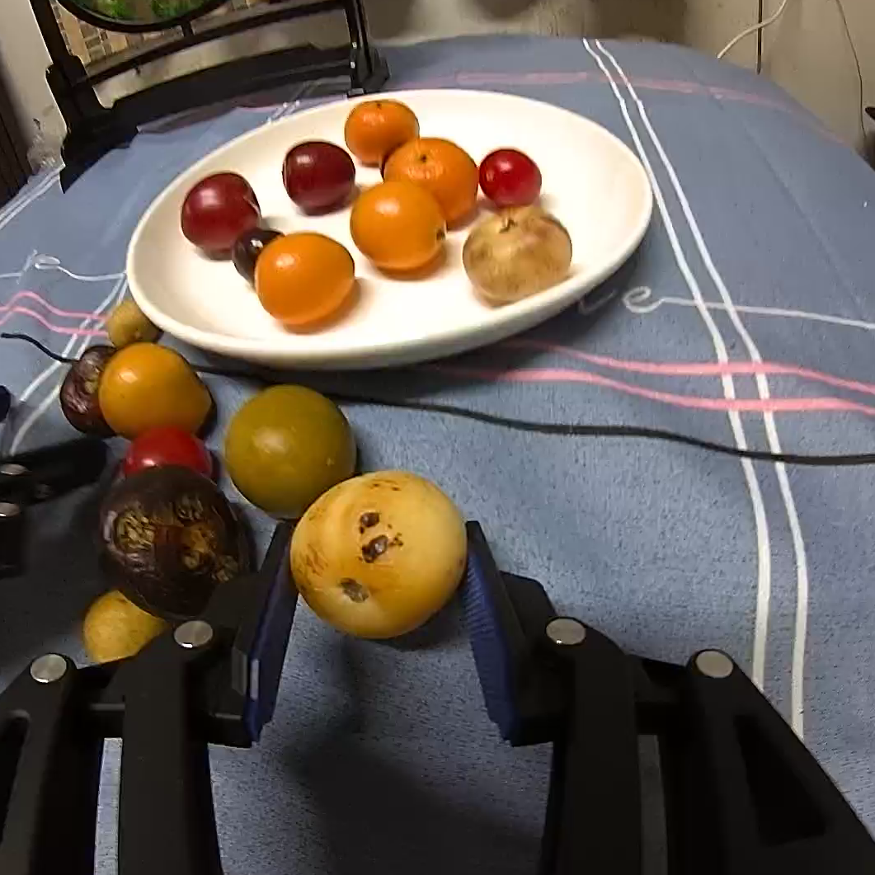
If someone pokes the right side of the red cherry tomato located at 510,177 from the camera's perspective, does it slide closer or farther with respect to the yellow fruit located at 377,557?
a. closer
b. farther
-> a
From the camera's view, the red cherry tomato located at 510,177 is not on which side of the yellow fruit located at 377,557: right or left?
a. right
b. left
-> b
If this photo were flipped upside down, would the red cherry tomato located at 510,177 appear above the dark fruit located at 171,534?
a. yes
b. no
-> b
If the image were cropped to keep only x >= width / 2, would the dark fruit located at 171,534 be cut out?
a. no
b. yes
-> b
